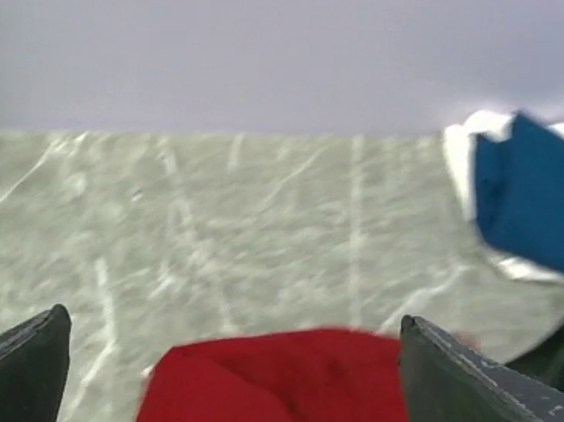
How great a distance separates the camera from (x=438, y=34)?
65.9cm

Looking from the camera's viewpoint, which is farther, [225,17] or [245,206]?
[245,206]

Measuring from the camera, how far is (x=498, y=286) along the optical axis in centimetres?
67.2

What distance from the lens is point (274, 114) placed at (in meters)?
0.712

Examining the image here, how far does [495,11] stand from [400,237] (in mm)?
255

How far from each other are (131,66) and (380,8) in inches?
10.13

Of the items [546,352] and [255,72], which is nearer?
[546,352]

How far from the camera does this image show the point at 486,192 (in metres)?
0.695

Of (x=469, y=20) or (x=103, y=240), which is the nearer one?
(x=103, y=240)

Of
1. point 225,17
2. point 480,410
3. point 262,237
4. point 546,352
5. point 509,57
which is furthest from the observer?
point 509,57

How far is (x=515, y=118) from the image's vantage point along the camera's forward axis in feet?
2.510

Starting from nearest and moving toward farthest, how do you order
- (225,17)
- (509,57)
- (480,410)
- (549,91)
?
(480,410) < (225,17) < (509,57) < (549,91)

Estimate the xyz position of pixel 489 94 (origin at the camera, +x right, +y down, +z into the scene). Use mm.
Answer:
(251, -141, 750)

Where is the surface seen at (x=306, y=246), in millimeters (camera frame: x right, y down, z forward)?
(26, 38, 648)

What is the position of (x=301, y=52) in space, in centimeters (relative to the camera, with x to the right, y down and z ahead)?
(2.0, -16.6, 64.7)

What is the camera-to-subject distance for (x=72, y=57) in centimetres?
60.0

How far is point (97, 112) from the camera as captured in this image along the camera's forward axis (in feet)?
2.172

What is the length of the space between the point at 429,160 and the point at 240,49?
0.929 ft

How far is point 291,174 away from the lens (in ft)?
2.302

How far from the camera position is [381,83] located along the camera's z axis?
0.703 meters

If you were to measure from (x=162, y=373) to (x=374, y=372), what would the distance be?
0.199 metres

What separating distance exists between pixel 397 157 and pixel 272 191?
0.175 metres

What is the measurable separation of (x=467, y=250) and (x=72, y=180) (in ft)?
1.457
